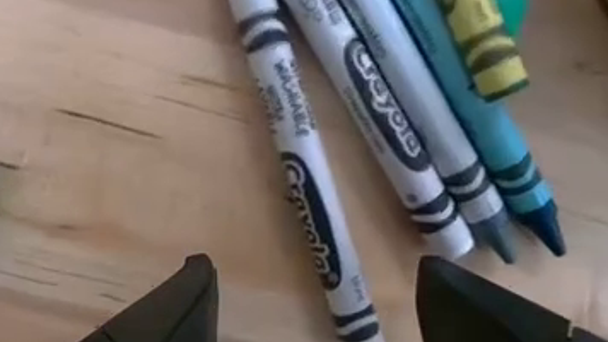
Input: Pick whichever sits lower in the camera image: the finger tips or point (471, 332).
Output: Point (471, 332).
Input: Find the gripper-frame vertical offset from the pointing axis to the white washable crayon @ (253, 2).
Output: Up 51 mm.
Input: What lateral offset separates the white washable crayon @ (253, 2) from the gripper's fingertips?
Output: Left 14 mm.
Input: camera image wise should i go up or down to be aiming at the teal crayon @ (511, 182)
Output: Up.
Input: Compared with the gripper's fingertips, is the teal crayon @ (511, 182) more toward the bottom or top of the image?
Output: Top.
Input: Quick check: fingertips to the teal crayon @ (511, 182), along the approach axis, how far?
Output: About 11 mm.
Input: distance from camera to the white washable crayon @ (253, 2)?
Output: About 106 mm.
